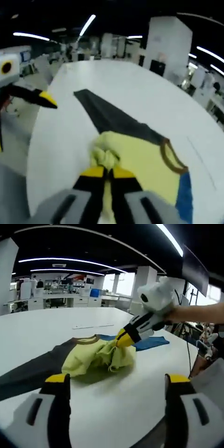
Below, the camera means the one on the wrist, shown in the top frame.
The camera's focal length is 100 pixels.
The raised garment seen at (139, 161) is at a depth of 22.7 centimeters.
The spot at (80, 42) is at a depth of 413.6 centimeters.
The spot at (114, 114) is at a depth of 37.5 centimeters.
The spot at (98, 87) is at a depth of 55.4 centimeters.
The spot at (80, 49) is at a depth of 432.5 centimeters.
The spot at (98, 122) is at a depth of 33.4 centimeters.
